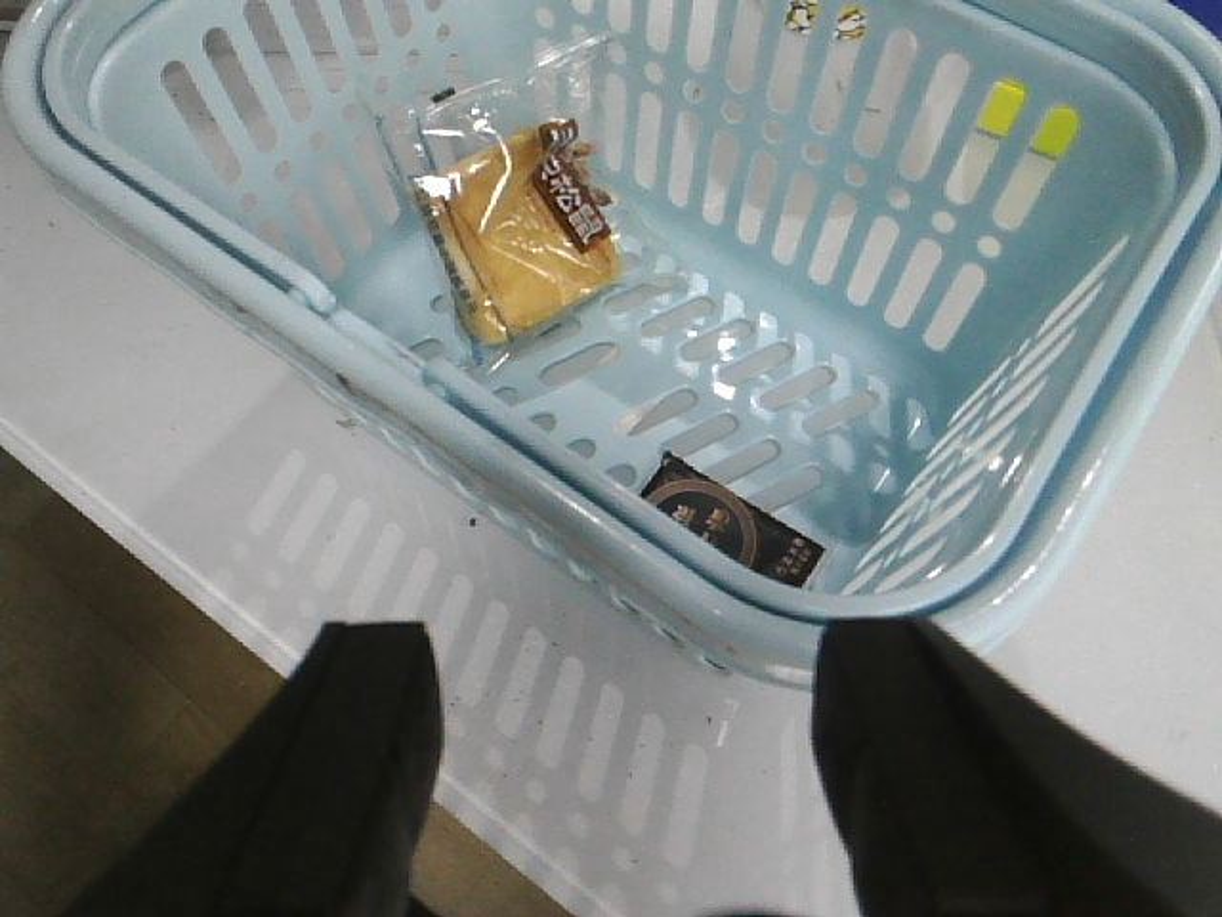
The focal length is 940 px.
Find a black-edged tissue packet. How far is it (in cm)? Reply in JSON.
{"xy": [701, 505], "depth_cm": 37.0}
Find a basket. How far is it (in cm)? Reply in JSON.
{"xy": [930, 285], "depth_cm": 38.6}
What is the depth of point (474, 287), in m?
0.392
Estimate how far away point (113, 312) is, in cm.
45.4
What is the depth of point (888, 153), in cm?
35.1
